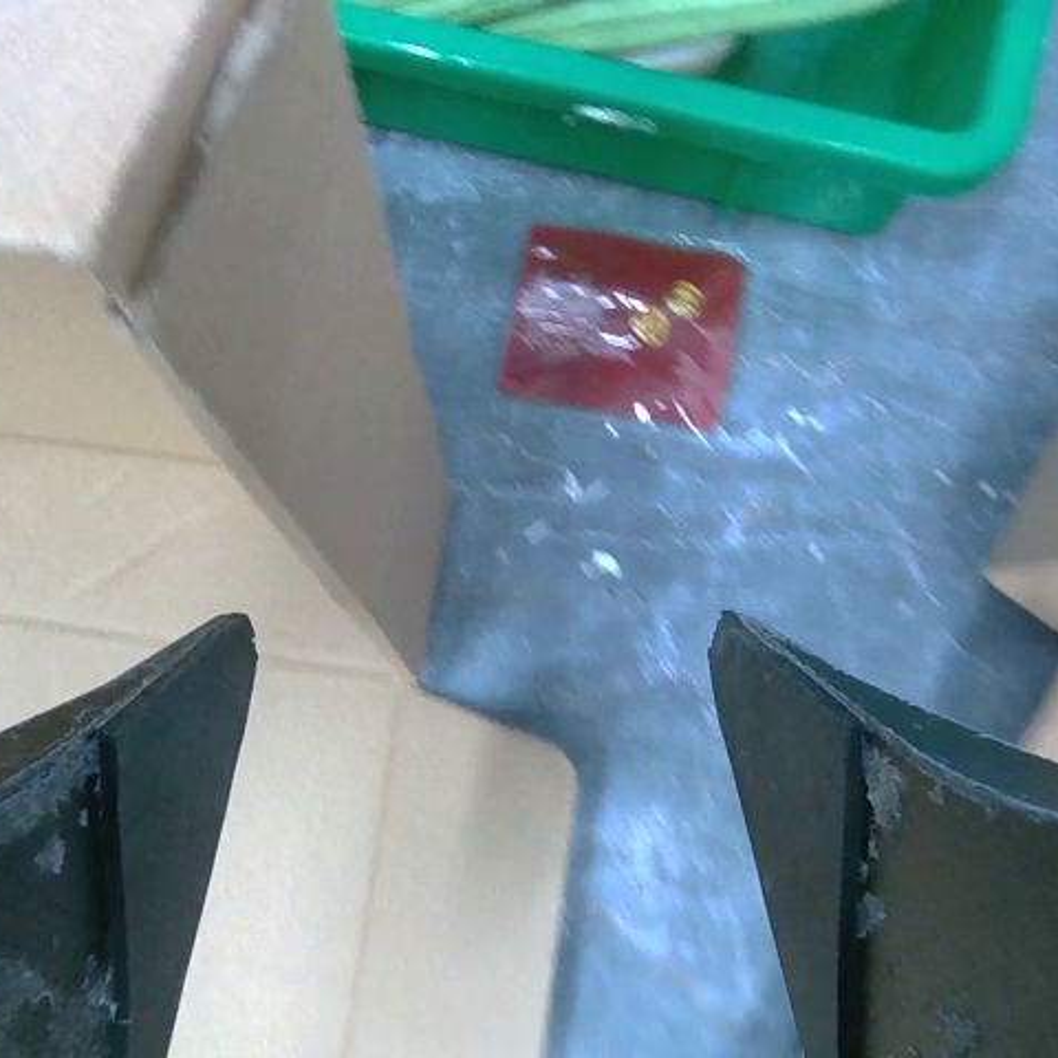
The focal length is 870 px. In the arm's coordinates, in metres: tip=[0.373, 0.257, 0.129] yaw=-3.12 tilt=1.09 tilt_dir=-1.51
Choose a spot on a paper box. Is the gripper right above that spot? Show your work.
Paper box: at (58, 197)
Going straight down, the gripper lands at: (512, 667)
Offset right in the picture ≈ -0.031 m
Offset up in the picture ≈ 0.034 m
Picture right, in the arm's axes = (cos(yaw), sin(yaw)) = (cos(-3.12), sin(-3.12)) = (-1.000, -0.022)
Picture up, in the arm's axes = (-sin(yaw), cos(yaw)) = (0.022, -1.000)
Move = offset right · picture right + offset up · picture up = -0.031 · (-1.000, -0.022) + 0.034 · (0.022, -1.000) = (0.032, -0.033) m
Goal = tip + move = (0.373, 0.257) + (0.032, -0.033) = (0.405, 0.224) m
Distance to move = √(0.032² + (-0.033)²) = 0.046 m
Lined up (within 0.02 m)? 0.046 ≥ 0.02, so no
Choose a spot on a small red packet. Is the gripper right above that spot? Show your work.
Small red packet: at (624, 320)
Going straight down, the gripper lands at: (512, 667)
Offset right in the picture ≈ 0.038 m
Offset up in the picture ≈ 0.108 m
Picture right, in the arm's axes = (cos(yaw), sin(yaw)) = (cos(-3.12), sin(-3.12)) = (-1.000, -0.022)
Picture up, in the arm's axes = (-sin(yaw), cos(yaw)) = (0.022, -1.000)
Move = offset right · picture right + offset up · picture up = 0.038 · (-1.000, -0.022) + 0.108 · (0.022, -1.000) = (-0.036, -0.109) m
Goal = tip + move = (0.373, 0.257) + (-0.036, -0.109) = (0.337, 0.148) m
Distance to move = √((-0.036)² + (-0.109)²) = 0.115 m
Lined up (within 0.02 m)? 0.115 ≥ 0.02, so no
